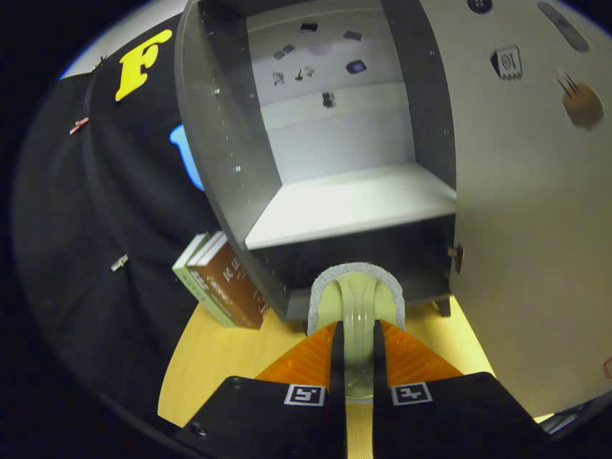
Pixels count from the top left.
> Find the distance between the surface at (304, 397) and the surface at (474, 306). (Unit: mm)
about 290 millimeters
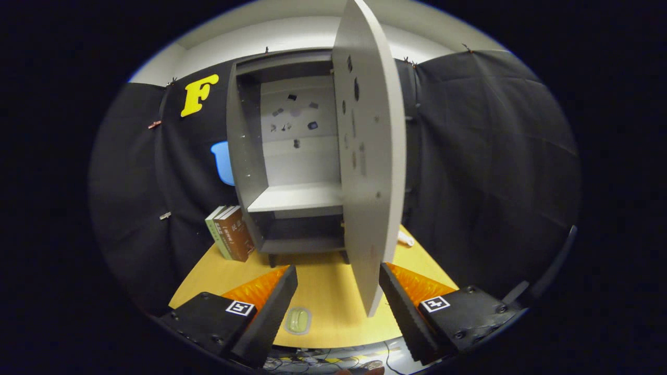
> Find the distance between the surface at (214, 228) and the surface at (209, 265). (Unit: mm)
about 107 millimeters
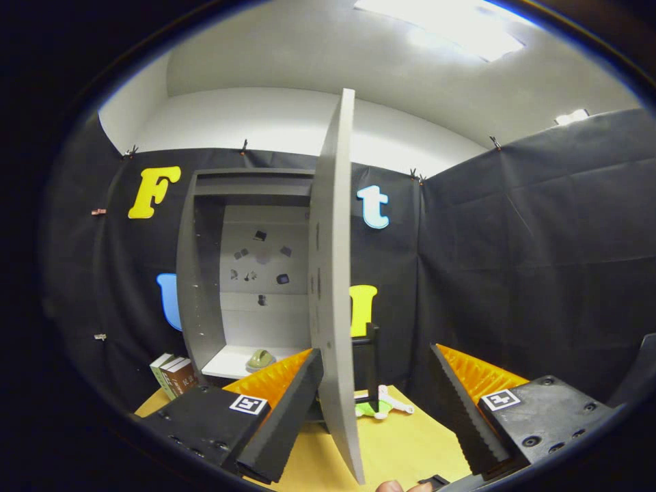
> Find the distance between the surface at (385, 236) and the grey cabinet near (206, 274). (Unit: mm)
about 1008 millimeters
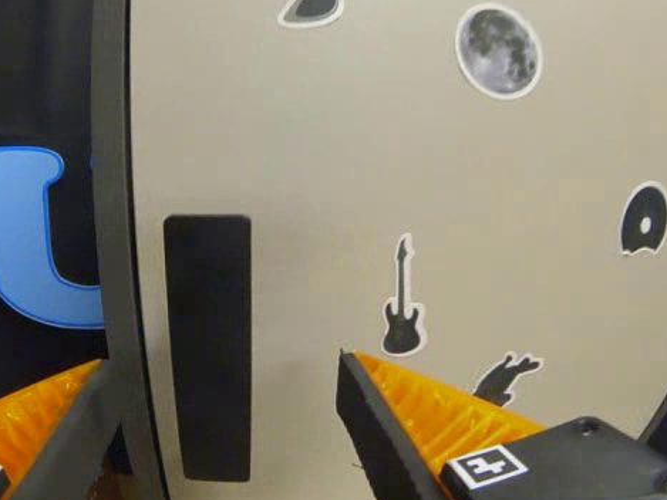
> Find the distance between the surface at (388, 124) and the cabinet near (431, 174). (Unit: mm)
about 30 millimeters
